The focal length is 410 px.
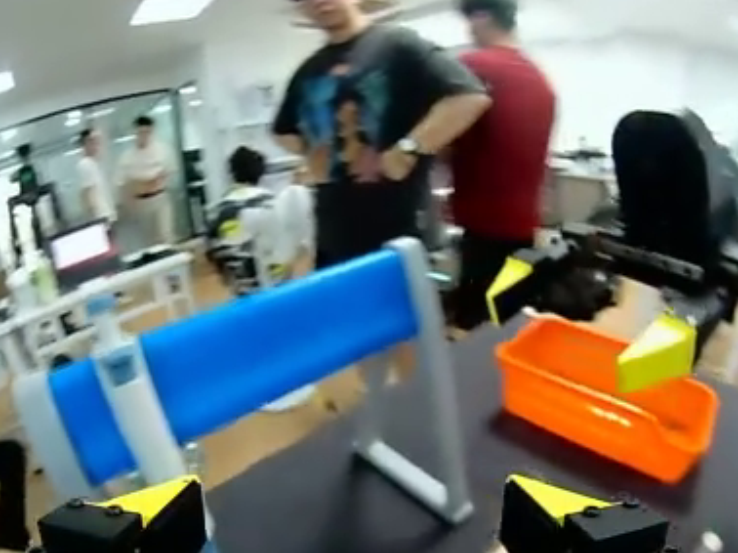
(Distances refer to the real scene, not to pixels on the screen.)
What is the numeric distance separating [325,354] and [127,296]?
148.35 inches

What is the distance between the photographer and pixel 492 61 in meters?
1.13

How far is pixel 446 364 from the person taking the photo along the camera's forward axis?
336mm

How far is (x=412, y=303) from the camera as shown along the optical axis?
0.32 meters

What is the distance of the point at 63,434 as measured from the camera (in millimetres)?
167

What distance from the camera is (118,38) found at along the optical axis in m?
3.06

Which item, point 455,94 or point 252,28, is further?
point 252,28

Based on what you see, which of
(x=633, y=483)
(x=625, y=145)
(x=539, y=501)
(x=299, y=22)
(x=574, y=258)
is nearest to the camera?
(x=539, y=501)

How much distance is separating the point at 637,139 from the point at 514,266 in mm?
111

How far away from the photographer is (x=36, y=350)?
3.879ft

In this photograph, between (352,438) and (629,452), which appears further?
(352,438)

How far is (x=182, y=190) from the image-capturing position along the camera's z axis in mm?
5408

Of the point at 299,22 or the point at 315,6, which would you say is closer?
the point at 315,6

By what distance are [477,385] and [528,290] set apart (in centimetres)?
39.1

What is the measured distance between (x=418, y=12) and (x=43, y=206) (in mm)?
4103

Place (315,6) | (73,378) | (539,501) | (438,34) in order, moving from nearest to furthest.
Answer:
1. (539,501)
2. (73,378)
3. (315,6)
4. (438,34)

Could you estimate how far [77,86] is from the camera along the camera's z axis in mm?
4033

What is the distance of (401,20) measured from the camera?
414.0 cm

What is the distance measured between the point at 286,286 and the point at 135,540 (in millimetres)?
211

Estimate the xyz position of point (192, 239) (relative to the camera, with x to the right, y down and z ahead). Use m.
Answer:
(-2.420, -0.561, 5.362)

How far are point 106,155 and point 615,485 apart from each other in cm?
592.1

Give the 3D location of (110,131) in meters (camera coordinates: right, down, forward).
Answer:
(-3.377, -2.054, 4.523)

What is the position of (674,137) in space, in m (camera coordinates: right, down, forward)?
(0.164, -0.081, 0.170)
